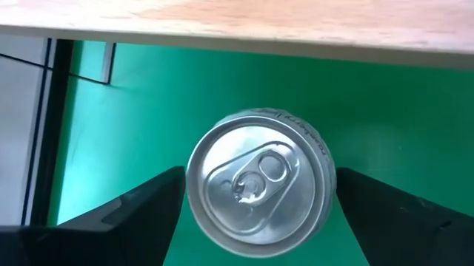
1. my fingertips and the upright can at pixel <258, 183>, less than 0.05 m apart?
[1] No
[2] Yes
[2] Yes
